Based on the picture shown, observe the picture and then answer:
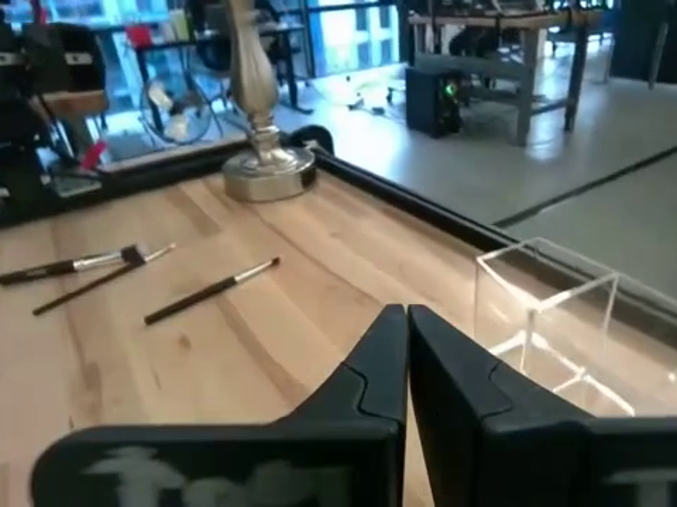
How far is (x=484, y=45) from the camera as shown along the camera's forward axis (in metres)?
3.46

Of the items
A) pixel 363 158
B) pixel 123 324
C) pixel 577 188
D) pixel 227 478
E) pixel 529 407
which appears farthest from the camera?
pixel 363 158

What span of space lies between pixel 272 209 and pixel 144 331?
0.775 ft

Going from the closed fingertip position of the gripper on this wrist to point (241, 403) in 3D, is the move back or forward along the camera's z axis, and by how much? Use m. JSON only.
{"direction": "forward", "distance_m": 0.196}

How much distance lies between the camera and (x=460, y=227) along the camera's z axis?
0.47 metres

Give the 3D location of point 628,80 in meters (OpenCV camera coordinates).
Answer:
(2.946, -1.757, 4.407)

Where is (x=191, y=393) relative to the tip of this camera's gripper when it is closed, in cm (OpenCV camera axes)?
(-11.7, 7.7, 20.9)

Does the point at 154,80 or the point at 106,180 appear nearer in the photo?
the point at 106,180

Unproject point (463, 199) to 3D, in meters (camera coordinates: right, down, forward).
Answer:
(0.691, -0.300, 2.485)

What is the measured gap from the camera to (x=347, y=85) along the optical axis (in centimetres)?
514.2

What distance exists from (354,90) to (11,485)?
5038mm

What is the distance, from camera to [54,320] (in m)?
0.41

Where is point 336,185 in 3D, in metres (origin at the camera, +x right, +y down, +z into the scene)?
(-0.002, -0.093, 0.626)

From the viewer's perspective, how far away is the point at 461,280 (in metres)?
0.40

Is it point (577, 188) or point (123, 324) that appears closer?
point (123, 324)

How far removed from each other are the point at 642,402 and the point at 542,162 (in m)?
2.89

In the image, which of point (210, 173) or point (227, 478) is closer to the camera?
point (227, 478)

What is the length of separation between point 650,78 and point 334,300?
5.10 metres

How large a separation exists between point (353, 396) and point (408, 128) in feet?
12.62

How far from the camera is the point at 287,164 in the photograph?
61.3cm

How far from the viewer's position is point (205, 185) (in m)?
0.67

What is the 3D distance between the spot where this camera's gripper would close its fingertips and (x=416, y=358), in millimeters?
19

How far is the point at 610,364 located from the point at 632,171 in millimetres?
2859

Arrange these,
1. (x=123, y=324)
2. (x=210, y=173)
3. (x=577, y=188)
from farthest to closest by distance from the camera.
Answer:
(x=577, y=188), (x=210, y=173), (x=123, y=324)

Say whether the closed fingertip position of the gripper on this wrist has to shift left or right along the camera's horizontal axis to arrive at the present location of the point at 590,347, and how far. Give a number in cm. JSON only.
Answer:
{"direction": "right", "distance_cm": 16.0}

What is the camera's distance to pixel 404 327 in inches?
3.55

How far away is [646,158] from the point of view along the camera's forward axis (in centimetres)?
275.7
